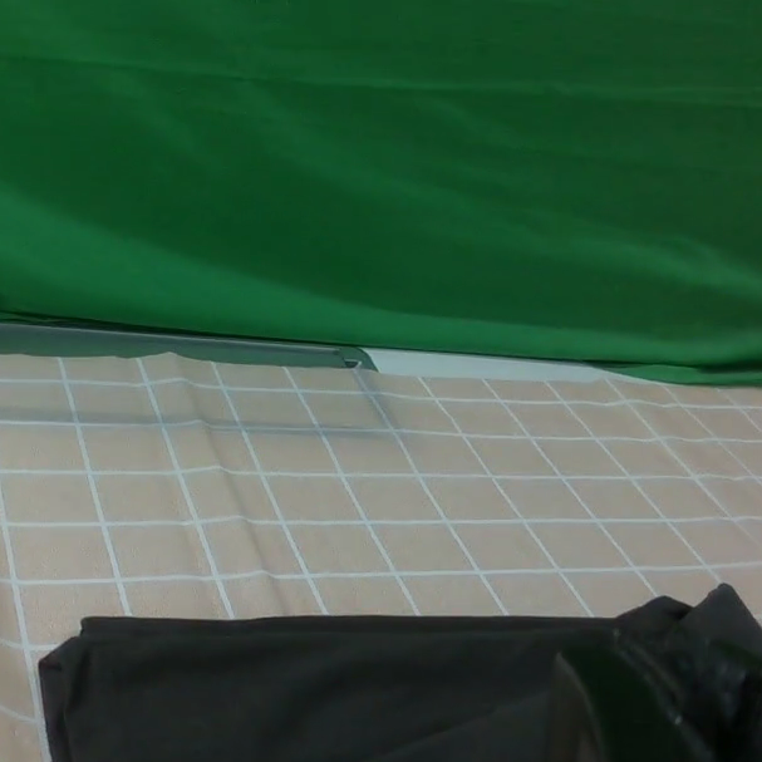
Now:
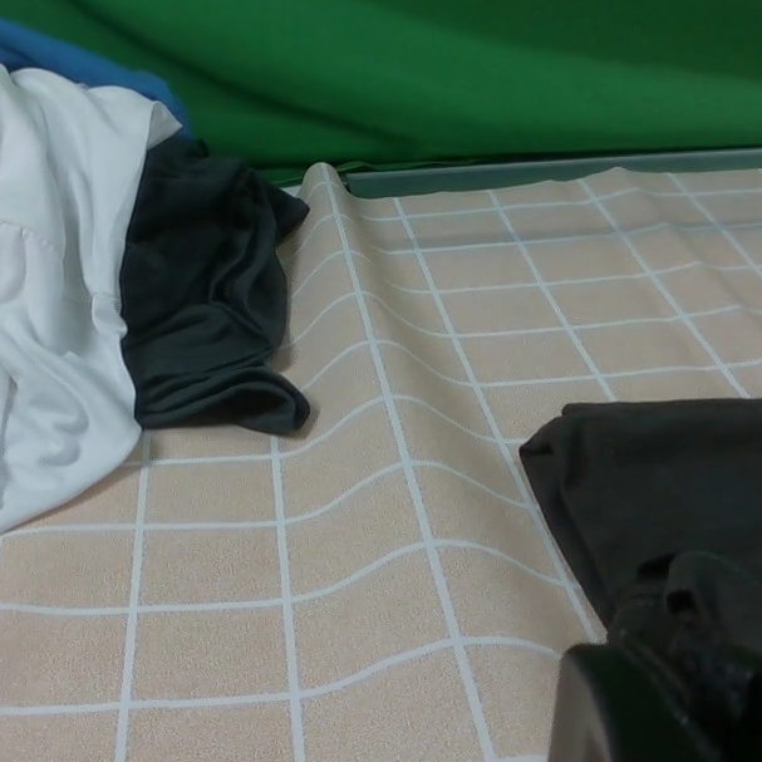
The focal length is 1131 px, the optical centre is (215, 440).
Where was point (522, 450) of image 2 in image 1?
[41, 662]
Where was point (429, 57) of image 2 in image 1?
[19, 226]
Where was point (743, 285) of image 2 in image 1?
[249, 492]
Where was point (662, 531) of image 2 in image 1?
[138, 755]
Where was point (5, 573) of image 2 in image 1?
out of view
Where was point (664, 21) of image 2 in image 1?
[222, 230]
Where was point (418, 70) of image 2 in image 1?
[8, 237]
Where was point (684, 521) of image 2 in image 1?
[157, 745]
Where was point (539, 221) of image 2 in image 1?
[97, 401]
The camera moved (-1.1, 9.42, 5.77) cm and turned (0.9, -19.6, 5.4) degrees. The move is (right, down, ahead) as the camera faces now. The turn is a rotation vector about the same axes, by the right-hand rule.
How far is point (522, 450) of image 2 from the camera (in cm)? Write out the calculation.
Same point in image 1: (41, 662)
Lens distortion: small
Corrected for the turn = (41, 662) rotated by (-0.9, 19.6, -5.4) degrees = (454, 680)
Parallax in y = 680 − 450 = 230 px
Pixels from centre = 680 − 440 = 240 px
Depth = (focal length × move down − pixels from centre × move ahead) ÷ parallax = (1131 × 9.42 − 240 × 5.77) ÷ 230 = (10654.02 − 1384.8) ÷ 230 = 9269.22 ÷ 230 = 40.3 cm
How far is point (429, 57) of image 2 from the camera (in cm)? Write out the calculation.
Same point in image 1: (19, 226)
Lens distortion: small
Corrected for the turn = (19, 226) rotated by (-0.9, 19.6, -5.4) degrees = (391, 246)
Parallax in y = 246 − 57 = 189 px
Pixels from centre = 246 − 440 = -194 px
Depth = (focal length × move down − pixels from centre × move ahead) ÷ parallax = (1131 × 9.42 − (-194) × 5.77) ÷ 189 = (10654.02 − (-1119.38)) ÷ 189 = 11773.4 ÷ 189 = 62.3 cm
